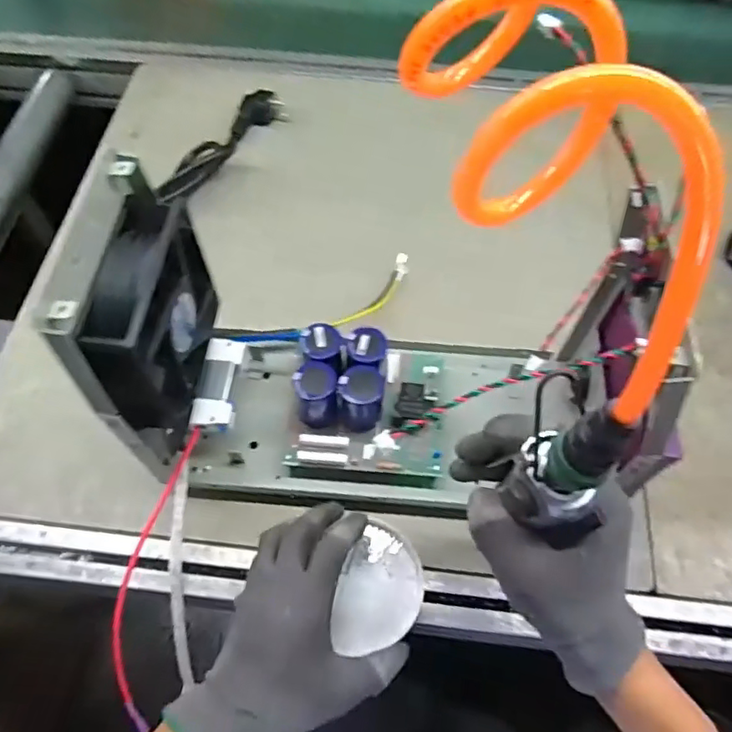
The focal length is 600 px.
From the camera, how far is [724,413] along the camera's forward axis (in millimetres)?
538

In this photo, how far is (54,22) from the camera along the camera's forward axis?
40.00 inches

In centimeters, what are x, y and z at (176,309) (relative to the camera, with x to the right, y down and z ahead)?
(-12.8, -3.8, 40.2)

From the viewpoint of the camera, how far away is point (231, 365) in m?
0.49

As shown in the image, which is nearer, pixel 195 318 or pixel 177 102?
pixel 195 318

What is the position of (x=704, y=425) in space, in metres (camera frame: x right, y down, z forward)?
(0.305, 0.054, 0.536)

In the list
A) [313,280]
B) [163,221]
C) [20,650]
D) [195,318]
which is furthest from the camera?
[20,650]

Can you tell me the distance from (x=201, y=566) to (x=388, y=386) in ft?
0.69

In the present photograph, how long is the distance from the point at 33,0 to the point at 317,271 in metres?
0.80

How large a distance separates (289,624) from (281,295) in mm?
339

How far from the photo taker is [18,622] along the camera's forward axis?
87.8 centimetres

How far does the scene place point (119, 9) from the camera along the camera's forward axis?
40.03 inches

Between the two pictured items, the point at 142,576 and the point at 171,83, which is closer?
the point at 142,576

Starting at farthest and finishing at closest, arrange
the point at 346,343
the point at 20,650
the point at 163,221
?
the point at 20,650
the point at 346,343
the point at 163,221

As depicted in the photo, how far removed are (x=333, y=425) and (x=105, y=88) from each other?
660 millimetres

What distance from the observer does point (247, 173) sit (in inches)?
26.53

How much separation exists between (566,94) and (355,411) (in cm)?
34.9

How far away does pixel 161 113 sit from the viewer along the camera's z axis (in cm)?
76.2

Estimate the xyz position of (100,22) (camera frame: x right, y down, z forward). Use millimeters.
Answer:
(-457, -591, 1026)

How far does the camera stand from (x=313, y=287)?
628mm

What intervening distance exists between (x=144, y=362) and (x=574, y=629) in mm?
283

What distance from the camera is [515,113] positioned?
0.487ft
